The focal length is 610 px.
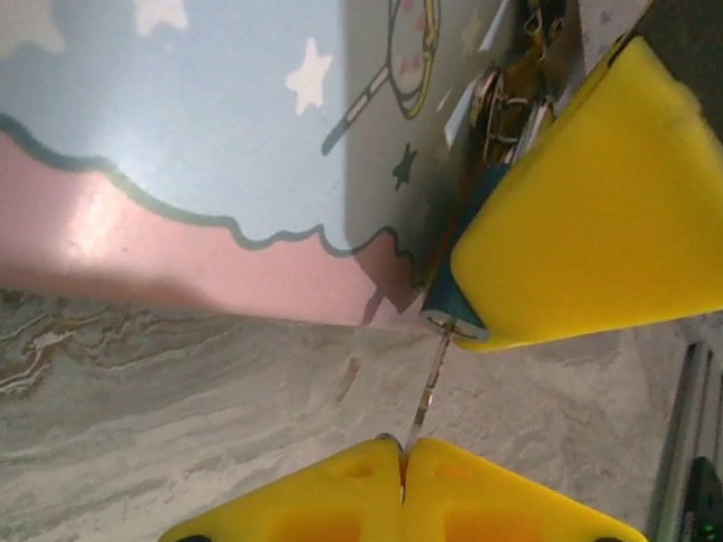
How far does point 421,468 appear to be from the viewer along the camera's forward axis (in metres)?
0.080

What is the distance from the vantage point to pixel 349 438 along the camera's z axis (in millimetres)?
241

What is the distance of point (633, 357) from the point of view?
0.493 meters

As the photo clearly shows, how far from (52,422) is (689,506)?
44.2cm

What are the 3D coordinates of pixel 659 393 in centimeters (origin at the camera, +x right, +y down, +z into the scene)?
(25.1, 10.3, 50.4)

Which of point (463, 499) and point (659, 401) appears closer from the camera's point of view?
point (463, 499)

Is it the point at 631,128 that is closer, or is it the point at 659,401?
the point at 631,128

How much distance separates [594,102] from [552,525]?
4.9 cm

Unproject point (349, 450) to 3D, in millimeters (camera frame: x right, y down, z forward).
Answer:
(-2, 25, 87)

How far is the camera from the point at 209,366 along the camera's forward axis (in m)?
0.210

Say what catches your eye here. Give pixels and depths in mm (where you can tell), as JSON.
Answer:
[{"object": "padlock", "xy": [460, 304], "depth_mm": 93}, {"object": "light-blue cartoon tin", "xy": [167, 73]}, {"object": "thin metal key", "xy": [429, 393]}]

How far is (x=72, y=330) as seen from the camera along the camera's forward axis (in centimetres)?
18.2

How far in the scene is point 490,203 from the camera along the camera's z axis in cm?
8.7

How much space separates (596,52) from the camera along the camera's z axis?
64.6 centimetres

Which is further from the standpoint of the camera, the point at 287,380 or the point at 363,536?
the point at 287,380

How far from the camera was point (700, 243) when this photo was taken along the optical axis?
0.227ft

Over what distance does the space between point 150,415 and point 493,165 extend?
0.433ft
